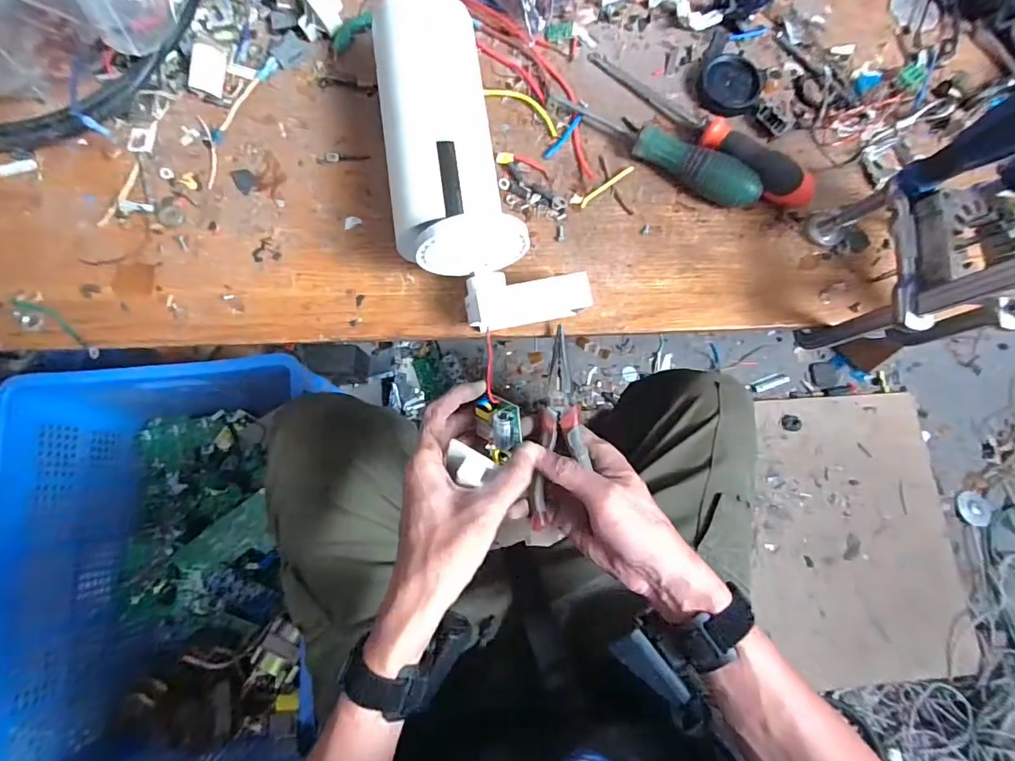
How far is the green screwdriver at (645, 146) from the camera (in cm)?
40.0
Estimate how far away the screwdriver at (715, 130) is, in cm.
41.2
